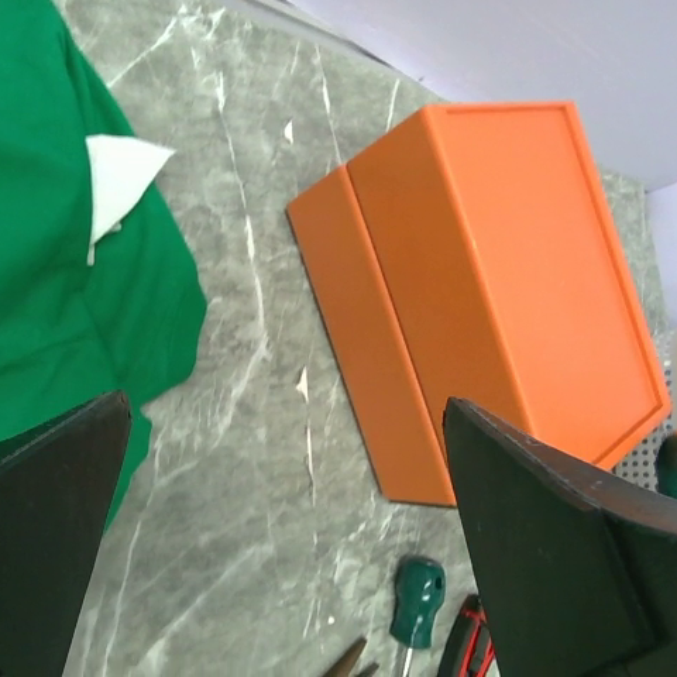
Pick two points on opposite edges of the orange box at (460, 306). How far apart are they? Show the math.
Physical span ≈ 21.0 cm
Edge pixels: (335, 349), (622, 252)
Apparent span = sqrt((622 - 335)^2 + (349 - 252)^2) = 303 px
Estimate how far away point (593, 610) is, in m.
0.072
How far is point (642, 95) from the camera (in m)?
0.582
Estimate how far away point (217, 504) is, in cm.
34.4
